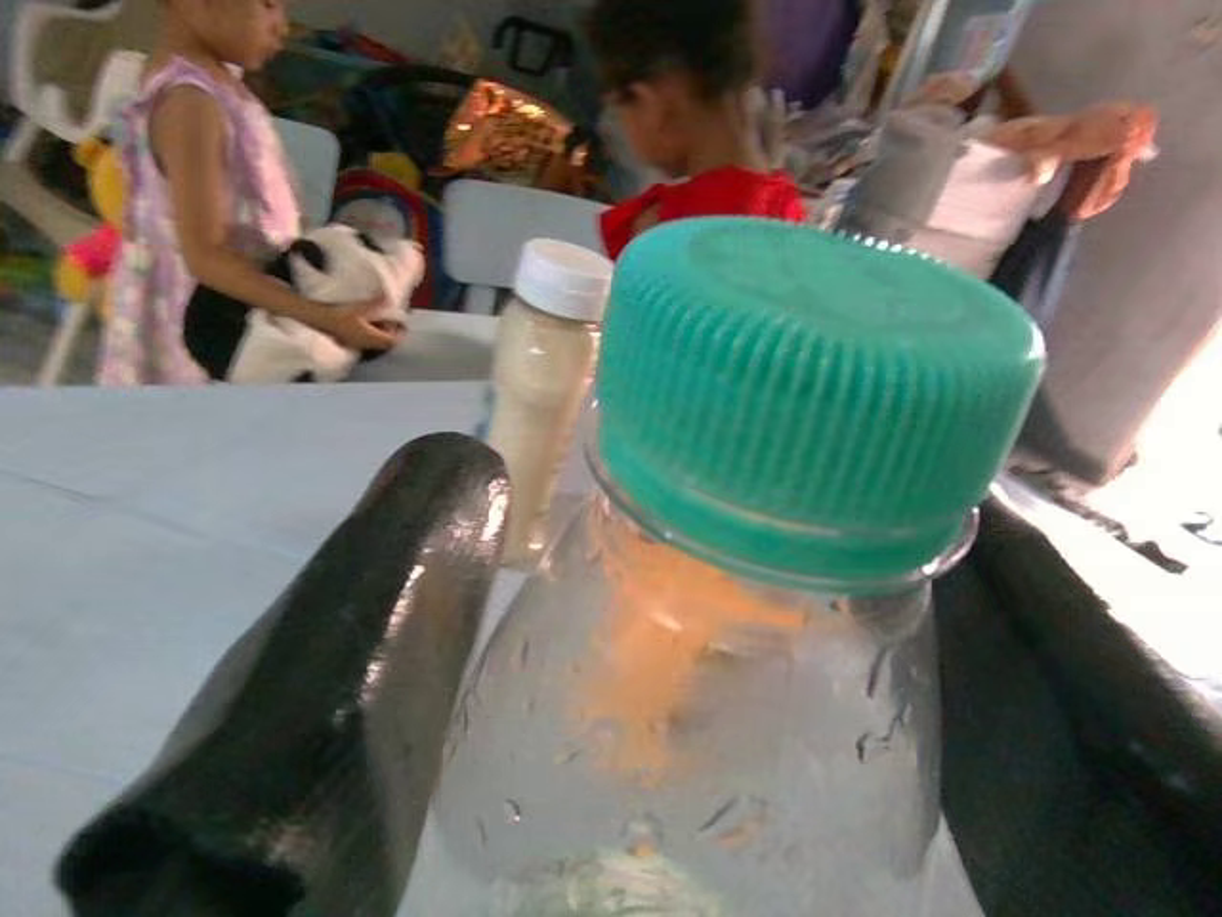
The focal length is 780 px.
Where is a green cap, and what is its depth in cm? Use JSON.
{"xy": [816, 392], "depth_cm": 5.5}
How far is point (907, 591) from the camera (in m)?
0.07
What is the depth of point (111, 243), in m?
1.23
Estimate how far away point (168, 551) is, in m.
0.30
